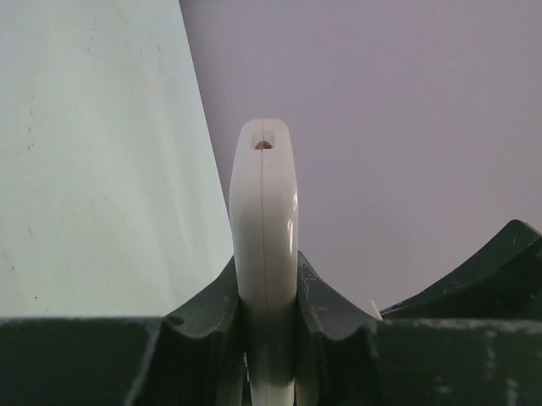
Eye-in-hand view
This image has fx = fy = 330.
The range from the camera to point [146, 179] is 16.4 in.
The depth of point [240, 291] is 3.8 in.
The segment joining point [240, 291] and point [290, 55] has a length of 29.0 in.
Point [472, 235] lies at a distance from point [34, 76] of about 31.5 in.
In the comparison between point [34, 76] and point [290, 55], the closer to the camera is point [34, 76].
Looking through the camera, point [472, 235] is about 28.5 in away.
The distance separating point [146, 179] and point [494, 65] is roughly 28.0 in.
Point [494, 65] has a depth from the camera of 26.5 in.
